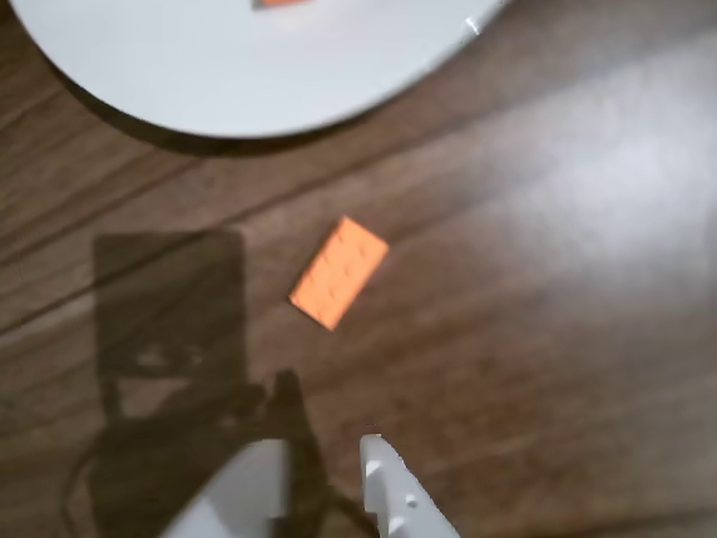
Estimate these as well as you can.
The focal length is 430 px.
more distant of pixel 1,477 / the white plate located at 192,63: pixel 1,477
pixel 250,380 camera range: 16 cm
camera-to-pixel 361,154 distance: 16 cm
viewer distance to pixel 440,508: 15 cm
